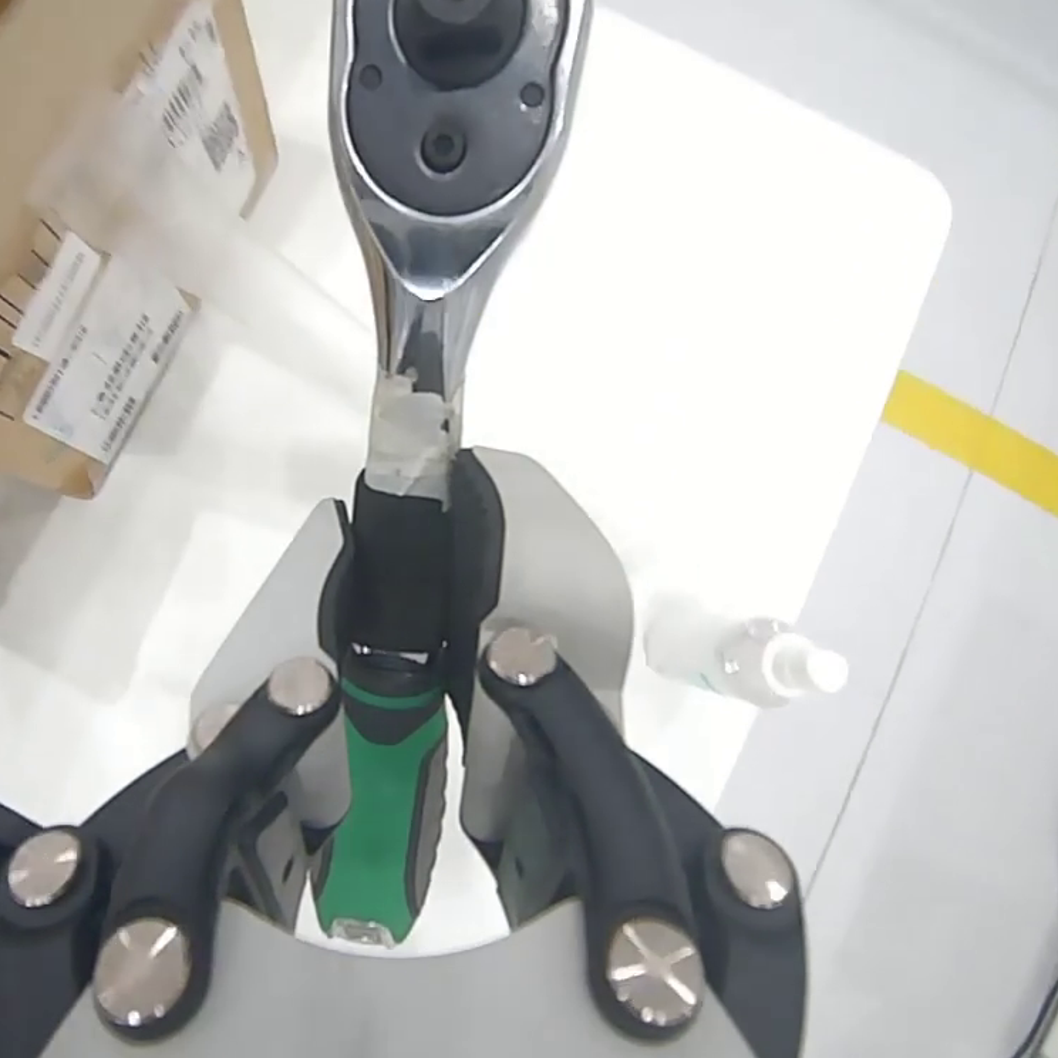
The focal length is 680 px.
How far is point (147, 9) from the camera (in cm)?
21.7
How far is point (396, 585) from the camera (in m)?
0.124
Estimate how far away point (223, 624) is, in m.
0.379
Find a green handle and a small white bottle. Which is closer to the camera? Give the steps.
Green handle: at (373, 876), depth: about 14.3 cm
Small white bottle: at (758, 661), depth: about 28.1 cm
Depths: 14.3 < 28.1
Closer to the camera: green handle
